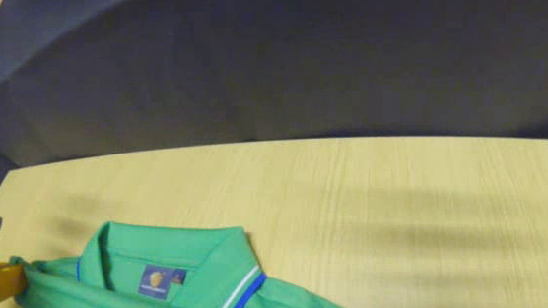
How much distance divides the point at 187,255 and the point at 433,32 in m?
0.243

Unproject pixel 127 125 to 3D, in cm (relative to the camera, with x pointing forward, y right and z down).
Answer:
(32.3, -16.6, -4.1)

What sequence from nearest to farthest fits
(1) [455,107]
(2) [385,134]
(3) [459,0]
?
1. (3) [459,0]
2. (1) [455,107]
3. (2) [385,134]

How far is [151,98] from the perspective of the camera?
0.288 meters

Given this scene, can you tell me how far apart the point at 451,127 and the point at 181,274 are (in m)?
0.253

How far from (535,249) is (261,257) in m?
0.182

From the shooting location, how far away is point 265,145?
0.297 metres

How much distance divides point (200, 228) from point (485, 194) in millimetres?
216

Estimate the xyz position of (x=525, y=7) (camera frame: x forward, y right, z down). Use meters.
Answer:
(0.142, 0.151, -0.126)

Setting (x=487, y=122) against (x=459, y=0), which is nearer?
(x=459, y=0)

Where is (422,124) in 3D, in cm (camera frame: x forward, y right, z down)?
(24.8, 12.4, -3.2)

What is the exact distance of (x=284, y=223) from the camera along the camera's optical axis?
216mm

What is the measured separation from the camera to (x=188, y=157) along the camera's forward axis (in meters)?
0.315

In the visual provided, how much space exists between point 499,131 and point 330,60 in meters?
0.164

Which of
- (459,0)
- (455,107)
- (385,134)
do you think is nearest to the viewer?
(459,0)

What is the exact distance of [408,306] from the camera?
0.462ft

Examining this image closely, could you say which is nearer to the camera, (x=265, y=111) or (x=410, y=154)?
(x=410, y=154)

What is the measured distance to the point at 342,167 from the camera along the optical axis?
0.246 meters

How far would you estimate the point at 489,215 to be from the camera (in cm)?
17.1

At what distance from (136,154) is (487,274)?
14.53 inches

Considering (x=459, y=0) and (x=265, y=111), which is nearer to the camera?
(x=459, y=0)

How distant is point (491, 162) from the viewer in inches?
8.22

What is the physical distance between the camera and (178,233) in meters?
0.227
